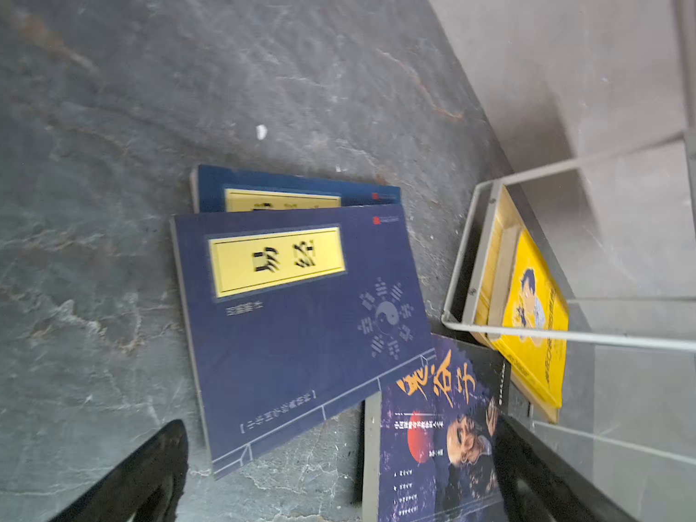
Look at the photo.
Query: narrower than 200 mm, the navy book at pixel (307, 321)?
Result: Yes
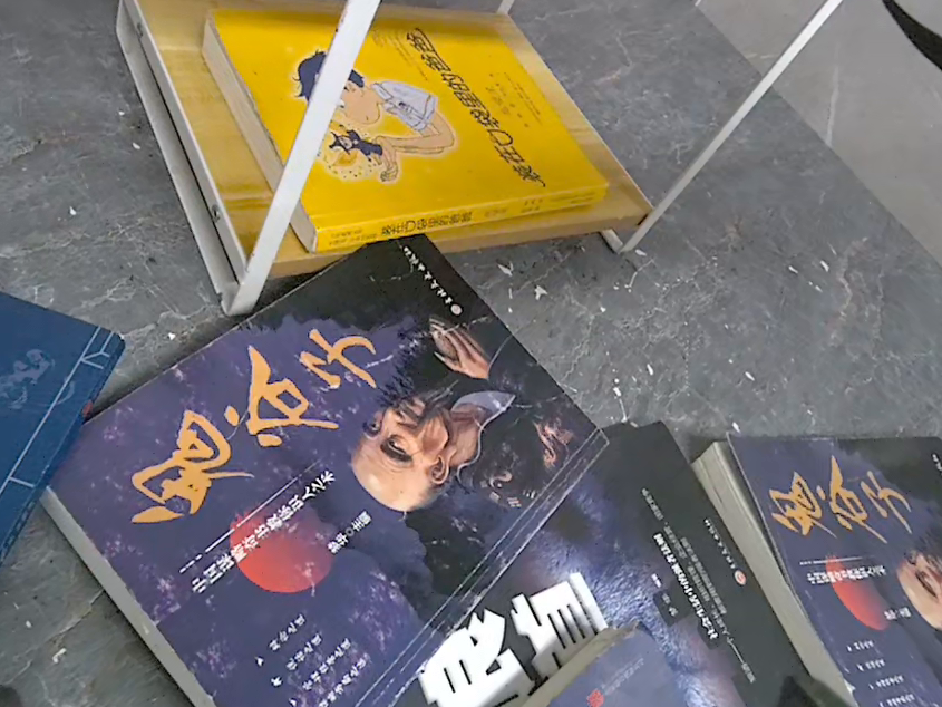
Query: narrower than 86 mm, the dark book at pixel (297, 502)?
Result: No
